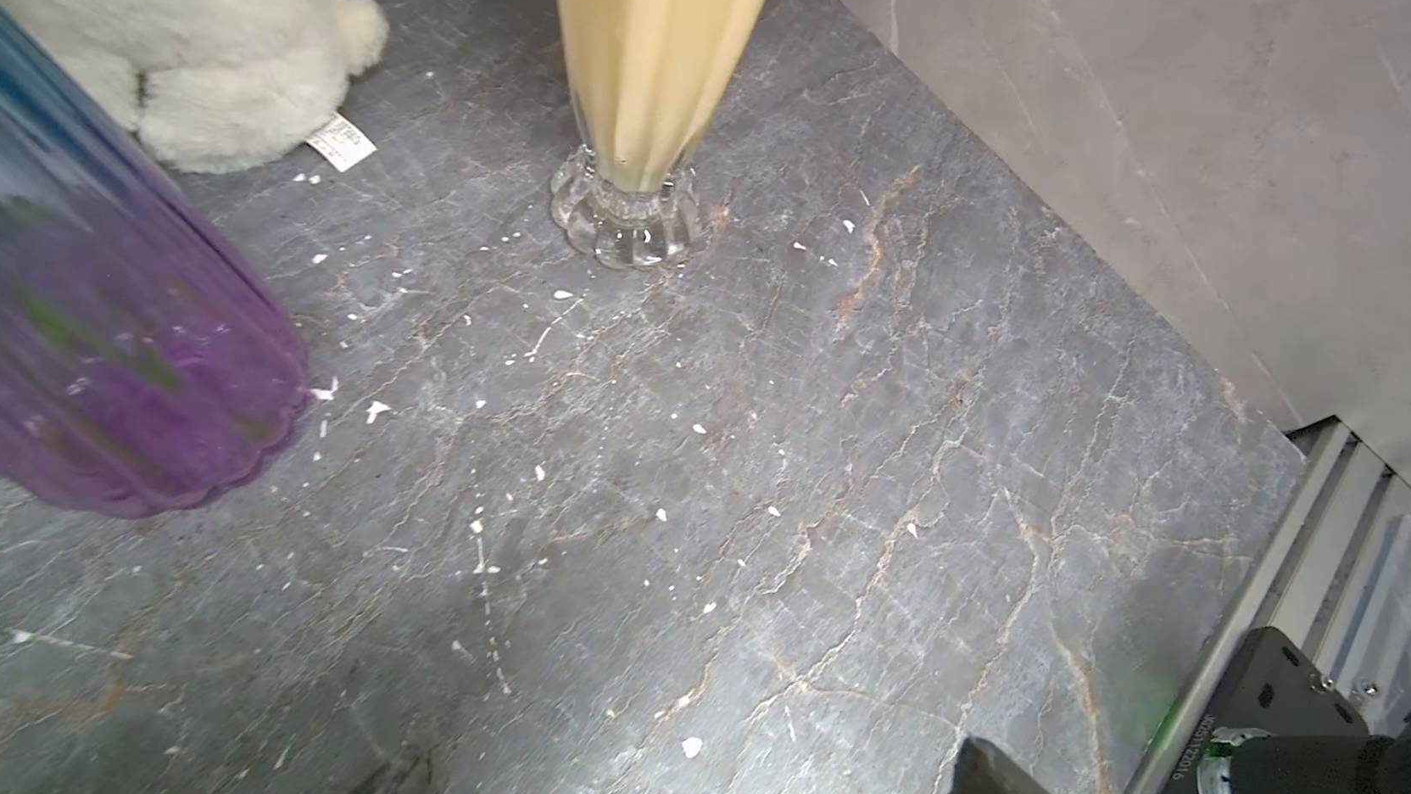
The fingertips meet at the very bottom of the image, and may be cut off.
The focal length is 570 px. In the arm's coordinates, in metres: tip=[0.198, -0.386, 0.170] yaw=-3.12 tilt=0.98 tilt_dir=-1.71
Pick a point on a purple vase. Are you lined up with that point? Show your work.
Purple vase: pixel (86, 352)
Spot straight below the gripper: (609, 785)
Offset right in the image ≈ -0.175 m
Offset up in the image ≈ 0.110 m
Image right, in the arm's axes = (cos(yaw), sin(yaw)) = (cos(-3.12), sin(-3.12)) = (-1.000, -0.022)
Image up, in the arm's axes = (-sin(yaw), cos(yaw)) = (0.022, -1.000)
Move = offset right * image right + offset up * image up = -0.175 * (-1.000, -0.022) + 0.110 * (0.022, -1.000) = (0.177, -0.106) m
New position = tip + move = (0.198, -0.386) + (0.177, -0.106) = (0.375, -0.492) m
Distance to move = sqrt(0.177^2 + (-0.106)^2) = 0.206 m
Lined up (within 0.02 m)? 0.206 >= 0.02, so no
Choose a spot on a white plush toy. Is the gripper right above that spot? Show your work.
White plush toy: pixel (216, 63)
Spot straight below the gripper: (609, 785)
Offset right in the image ≈ -0.211 m
Offset up in the image ≈ 0.284 m
Image right, in the arm's axes = (cos(yaw), sin(yaw)) = (cos(-3.12), sin(-3.12)) = (-1.000, -0.022)
Image up, in the arm's axes = (-sin(yaw), cos(yaw)) = (0.022, -1.000)
Move = offset right * image right + offset up * image up = -0.211 * (-1.000, -0.022) + 0.284 * (0.022, -1.000) = (0.217, -0.279) m
New position = tip + move = (0.198, -0.386) + (0.217, -0.279) = (0.415, -0.665) m
Distance to move = sqrt(0.217^2 + (-0.279)^2) = 0.353 m
Lined up (within 0.02 m)? 0.353 >= 0.02, so no
